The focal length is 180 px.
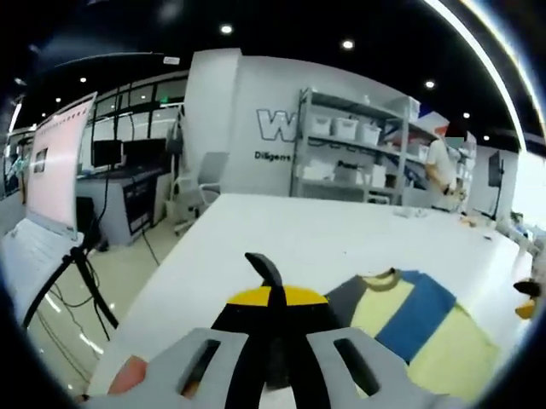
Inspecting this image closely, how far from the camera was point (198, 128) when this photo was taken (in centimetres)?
211.2

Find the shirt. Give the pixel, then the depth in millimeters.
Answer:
(409, 324), 217 millimeters

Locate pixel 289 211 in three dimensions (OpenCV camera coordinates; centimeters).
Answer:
(5.6, 3.3, 81.3)

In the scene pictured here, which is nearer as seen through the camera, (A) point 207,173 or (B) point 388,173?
(A) point 207,173

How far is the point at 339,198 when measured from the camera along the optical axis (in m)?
2.742

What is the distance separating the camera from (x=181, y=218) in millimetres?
2182

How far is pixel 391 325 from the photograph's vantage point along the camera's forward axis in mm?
228

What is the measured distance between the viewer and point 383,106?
2.436m

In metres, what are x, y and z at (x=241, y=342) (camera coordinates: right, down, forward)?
(-0.013, 0.052, 0.053)

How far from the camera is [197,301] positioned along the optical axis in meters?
0.277

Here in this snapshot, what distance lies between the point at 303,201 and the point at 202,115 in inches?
77.14

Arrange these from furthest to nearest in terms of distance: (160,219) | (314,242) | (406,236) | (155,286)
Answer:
1. (160,219)
2. (406,236)
3. (314,242)
4. (155,286)

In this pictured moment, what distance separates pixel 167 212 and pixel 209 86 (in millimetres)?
1836

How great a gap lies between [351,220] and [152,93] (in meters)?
3.899

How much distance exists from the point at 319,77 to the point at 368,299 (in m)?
2.972

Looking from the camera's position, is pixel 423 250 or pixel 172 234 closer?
pixel 423 250

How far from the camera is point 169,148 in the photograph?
6.571 feet

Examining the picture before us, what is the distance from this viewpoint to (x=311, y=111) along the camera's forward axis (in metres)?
2.404
